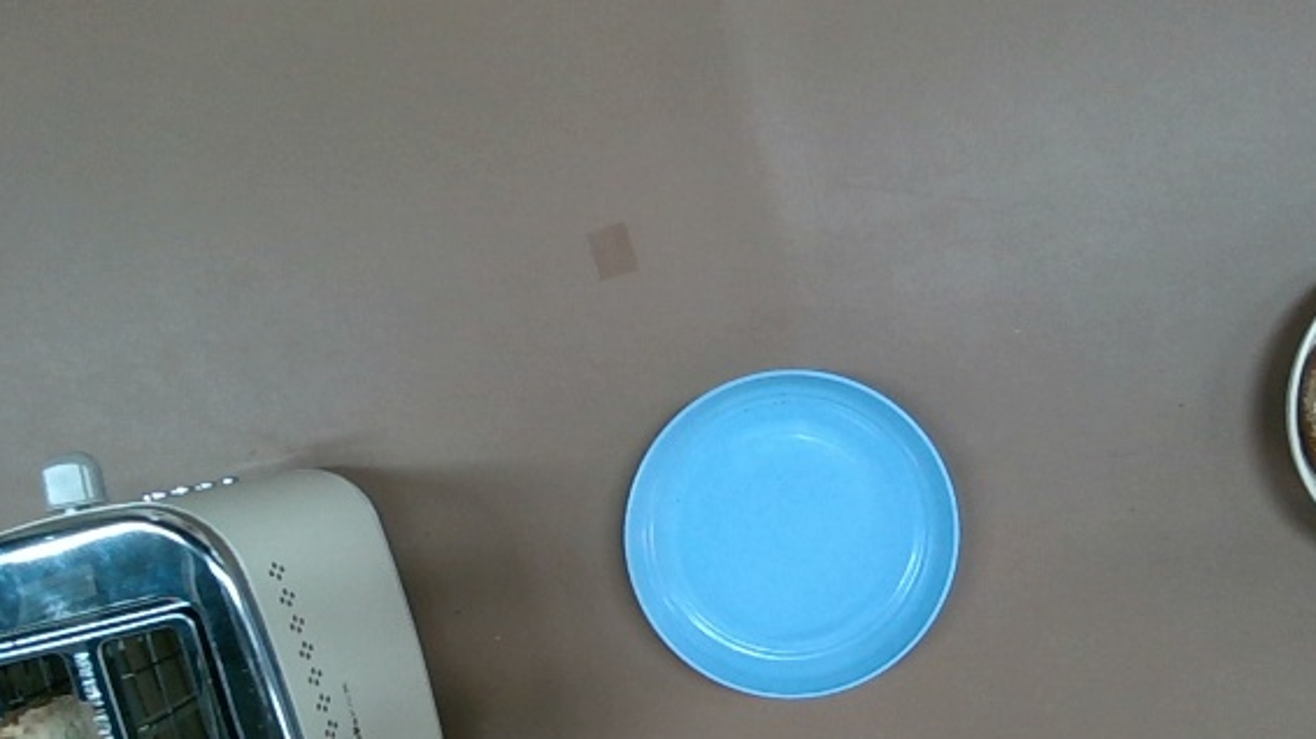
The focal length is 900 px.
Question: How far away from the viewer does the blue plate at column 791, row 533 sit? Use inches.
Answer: The blue plate at column 791, row 533 sits 21.6 in from the camera.

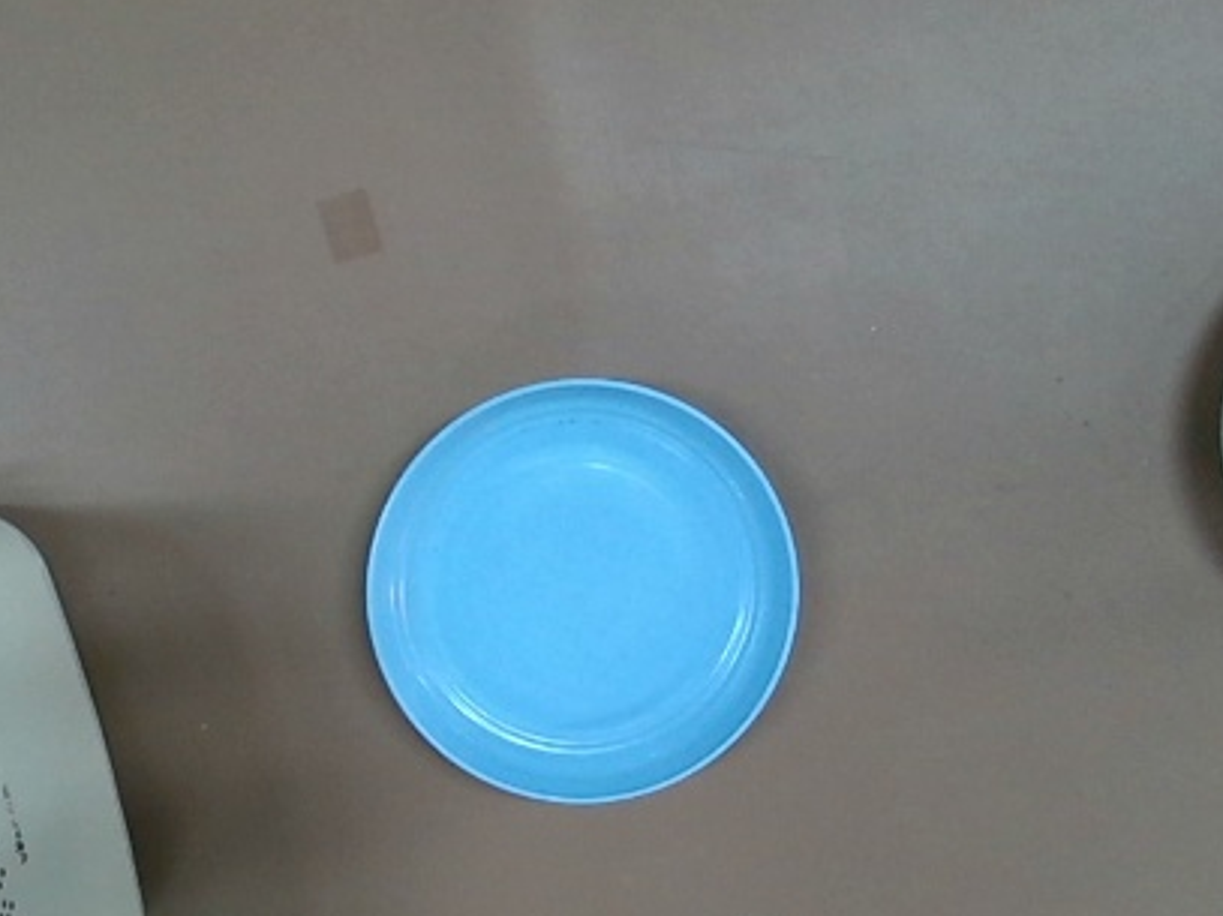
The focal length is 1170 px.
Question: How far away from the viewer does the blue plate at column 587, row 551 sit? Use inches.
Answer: The blue plate at column 587, row 551 sits 21.5 in from the camera.

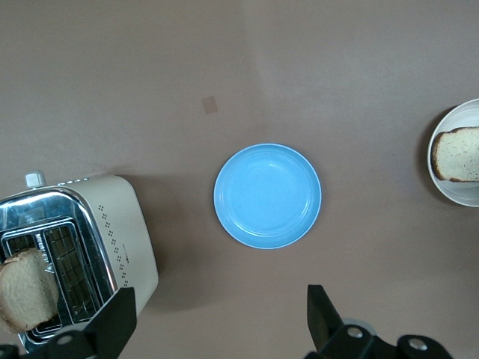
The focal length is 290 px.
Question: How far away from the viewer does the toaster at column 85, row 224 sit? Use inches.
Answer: The toaster at column 85, row 224 sits 15.0 in from the camera.

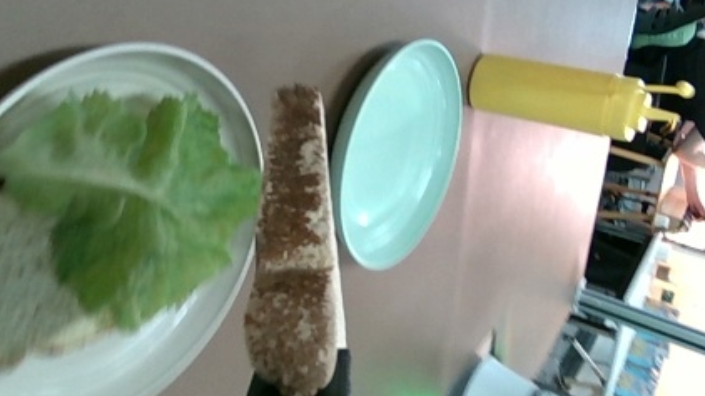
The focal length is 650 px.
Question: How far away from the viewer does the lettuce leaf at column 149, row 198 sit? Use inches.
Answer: The lettuce leaf at column 149, row 198 sits 12.0 in from the camera.

